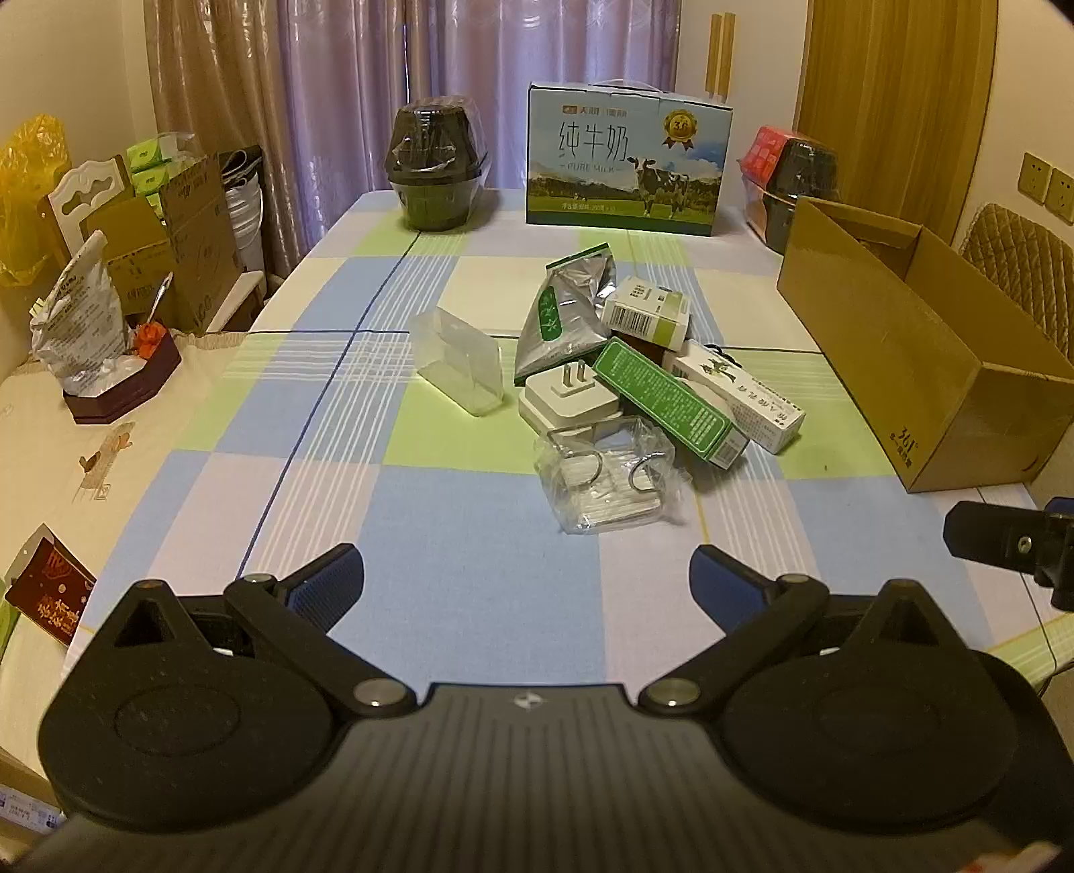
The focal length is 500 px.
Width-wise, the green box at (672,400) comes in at 3cm.
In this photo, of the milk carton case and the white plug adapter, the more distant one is the milk carton case.
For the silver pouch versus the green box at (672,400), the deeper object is the silver pouch.
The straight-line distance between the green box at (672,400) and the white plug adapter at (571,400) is 7cm.
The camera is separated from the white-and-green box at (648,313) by 40cm.
